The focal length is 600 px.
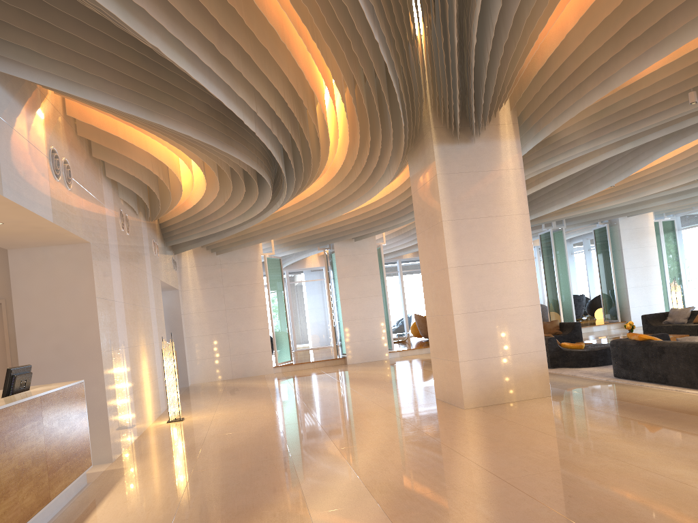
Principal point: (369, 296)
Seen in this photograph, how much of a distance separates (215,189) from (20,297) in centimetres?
465

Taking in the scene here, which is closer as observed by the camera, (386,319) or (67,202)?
(67,202)

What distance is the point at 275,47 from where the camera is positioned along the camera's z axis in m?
5.68

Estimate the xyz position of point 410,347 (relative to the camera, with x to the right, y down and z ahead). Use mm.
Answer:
(1236, 1583, 18642)

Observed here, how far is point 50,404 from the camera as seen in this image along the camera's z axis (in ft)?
16.9

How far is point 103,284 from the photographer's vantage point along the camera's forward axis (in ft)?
24.9

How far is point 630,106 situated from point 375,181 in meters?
4.10

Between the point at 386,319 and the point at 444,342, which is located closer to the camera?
the point at 444,342

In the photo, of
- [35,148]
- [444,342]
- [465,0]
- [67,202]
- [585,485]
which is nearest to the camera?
[585,485]

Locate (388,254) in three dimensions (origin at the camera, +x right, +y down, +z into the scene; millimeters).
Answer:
(750, -1666, 23946)

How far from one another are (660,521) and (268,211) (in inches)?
373

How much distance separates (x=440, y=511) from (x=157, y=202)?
9.35 m

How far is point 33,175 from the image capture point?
535 cm

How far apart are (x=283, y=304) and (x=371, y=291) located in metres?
2.72

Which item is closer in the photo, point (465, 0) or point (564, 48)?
point (465, 0)

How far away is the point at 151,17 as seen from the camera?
438cm

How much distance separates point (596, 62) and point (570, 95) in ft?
2.78

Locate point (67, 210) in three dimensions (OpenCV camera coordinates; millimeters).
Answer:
(-3158, -901, 6305)

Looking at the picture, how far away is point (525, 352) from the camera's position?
813 cm

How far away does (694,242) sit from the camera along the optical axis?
19.8 meters

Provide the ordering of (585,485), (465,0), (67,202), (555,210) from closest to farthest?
(585,485) → (465,0) → (67,202) → (555,210)

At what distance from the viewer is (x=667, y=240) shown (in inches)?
793

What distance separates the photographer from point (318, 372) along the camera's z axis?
52.5 ft
